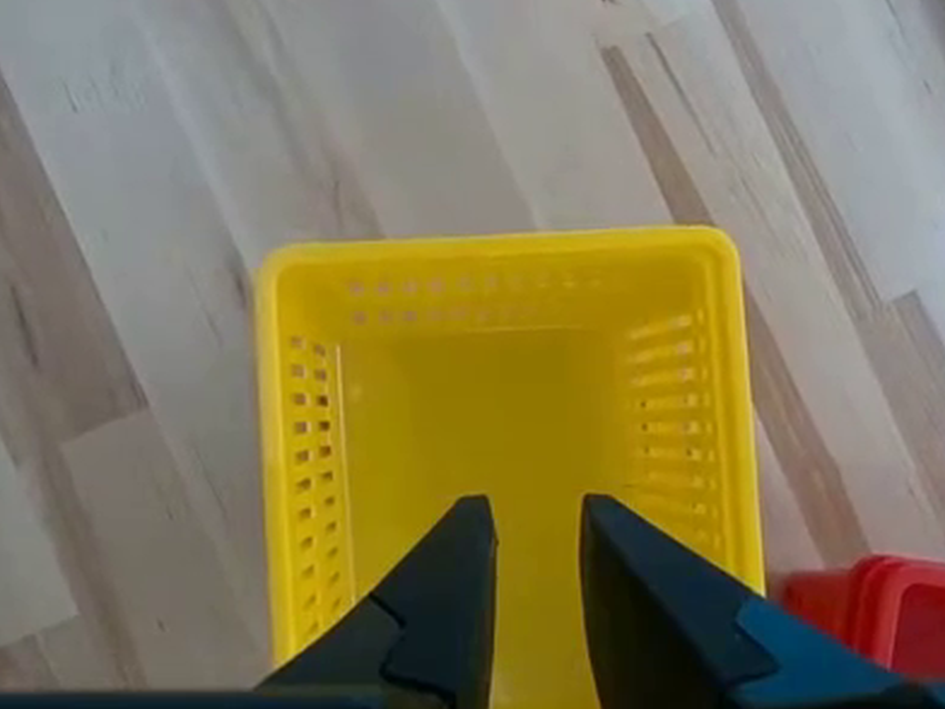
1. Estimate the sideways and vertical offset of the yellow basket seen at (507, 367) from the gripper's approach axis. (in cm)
right 0.1 and down 2.3
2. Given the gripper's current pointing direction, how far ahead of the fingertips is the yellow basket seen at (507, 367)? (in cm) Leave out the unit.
13.9
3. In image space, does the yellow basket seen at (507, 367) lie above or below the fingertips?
Above
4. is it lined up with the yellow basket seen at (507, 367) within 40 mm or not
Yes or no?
Yes
